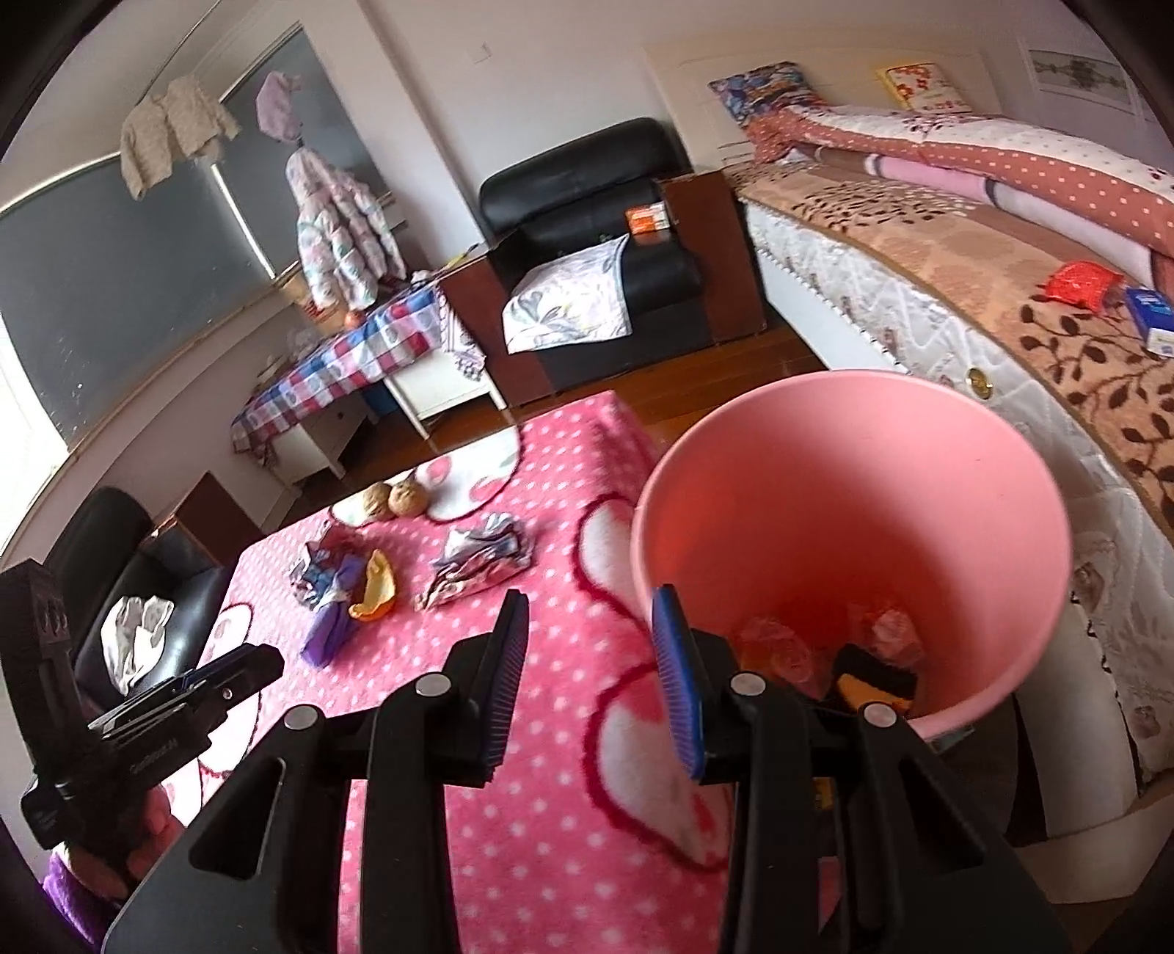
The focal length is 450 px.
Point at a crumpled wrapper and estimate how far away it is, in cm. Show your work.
Pixel: (481, 557)
Endpoints: (455, 529), (482, 590)
Apparent size = sqrt((482 - 455)^2 + (590 - 529)^2) = 67 px
Actual size: about 4.2 cm
Distance from the camera = focal length * actual size / apparent size = 450 * 4.2 / 67 = 28.2 cm
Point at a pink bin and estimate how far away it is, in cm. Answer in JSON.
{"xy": [843, 514], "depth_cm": 29.1}
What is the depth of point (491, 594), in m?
0.276
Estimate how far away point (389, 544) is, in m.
0.364
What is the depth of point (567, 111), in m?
1.384
